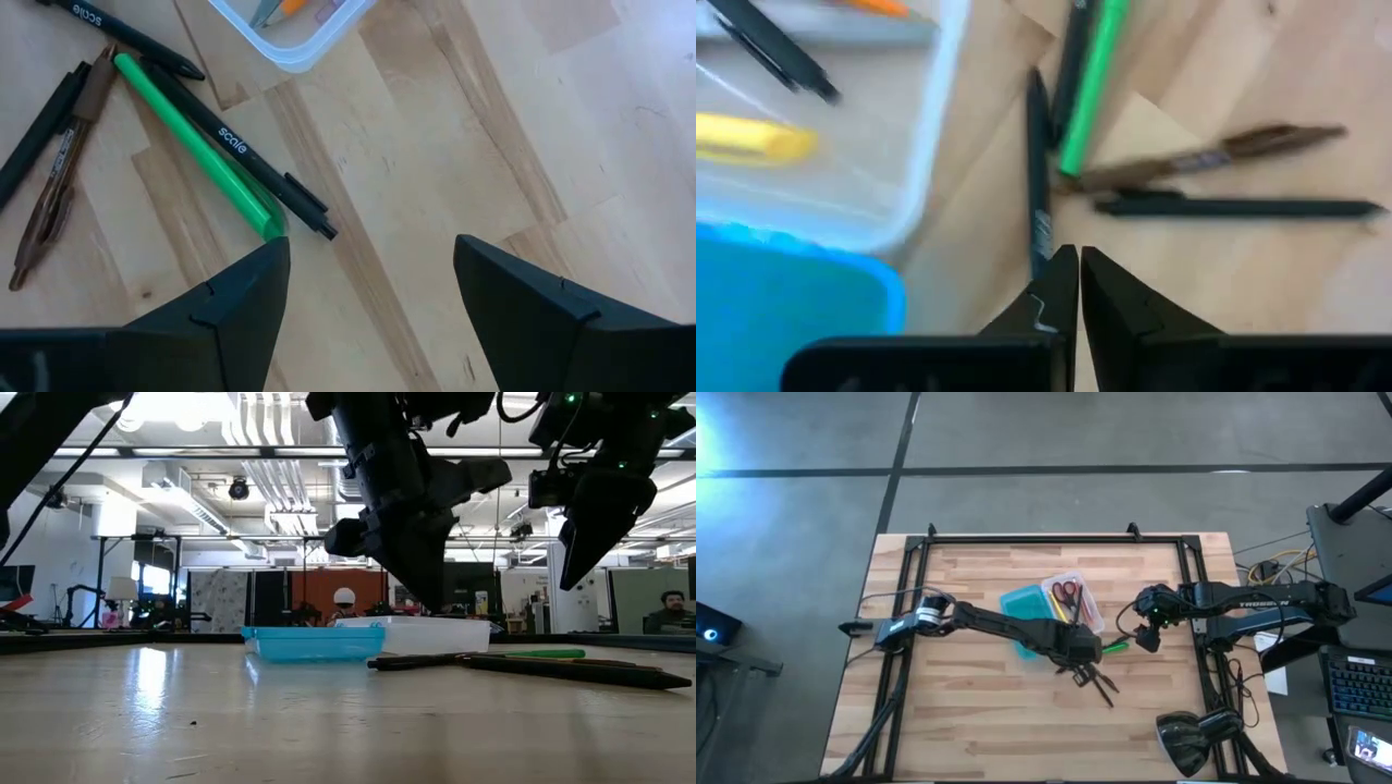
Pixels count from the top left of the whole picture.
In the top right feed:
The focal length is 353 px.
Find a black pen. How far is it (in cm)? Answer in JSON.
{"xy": [777, 49], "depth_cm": 13.6}
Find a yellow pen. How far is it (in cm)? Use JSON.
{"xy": [750, 138], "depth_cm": 13.1}
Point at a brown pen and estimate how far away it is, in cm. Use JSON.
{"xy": [1207, 157], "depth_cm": 16.6}
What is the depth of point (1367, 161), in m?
0.177
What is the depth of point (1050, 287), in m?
0.077
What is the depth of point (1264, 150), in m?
0.167
